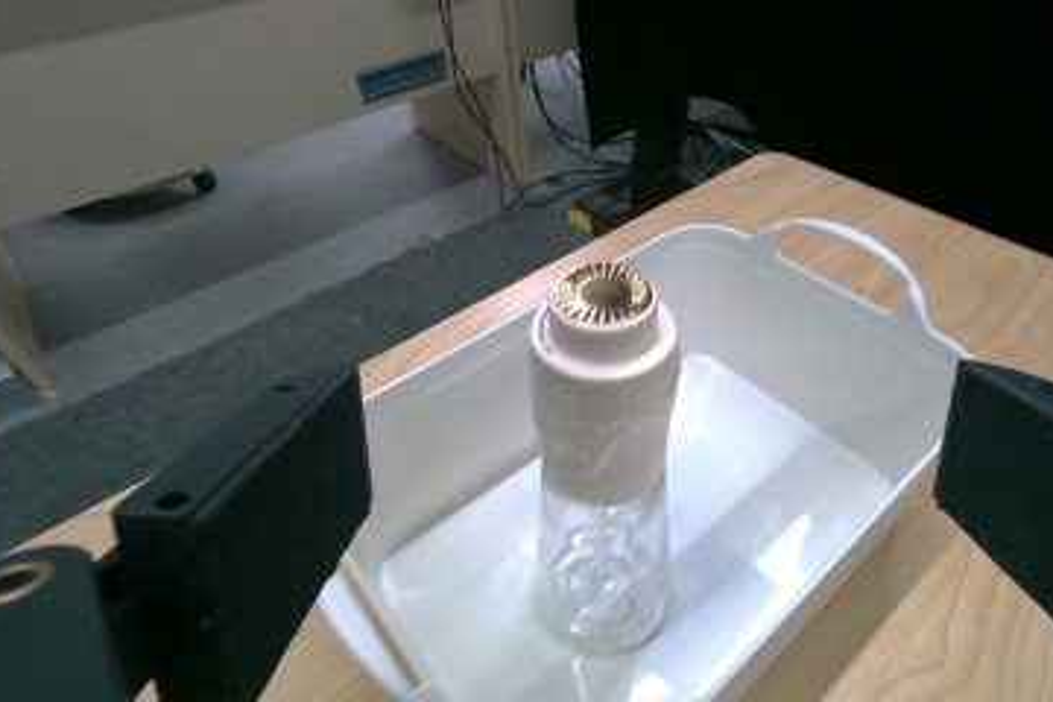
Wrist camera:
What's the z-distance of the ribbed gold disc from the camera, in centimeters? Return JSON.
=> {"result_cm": 18.0}
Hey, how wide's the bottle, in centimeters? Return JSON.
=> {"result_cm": 4.0}
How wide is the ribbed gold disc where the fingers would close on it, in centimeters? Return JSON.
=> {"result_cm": 2.8}
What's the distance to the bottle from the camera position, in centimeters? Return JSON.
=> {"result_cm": 17.5}
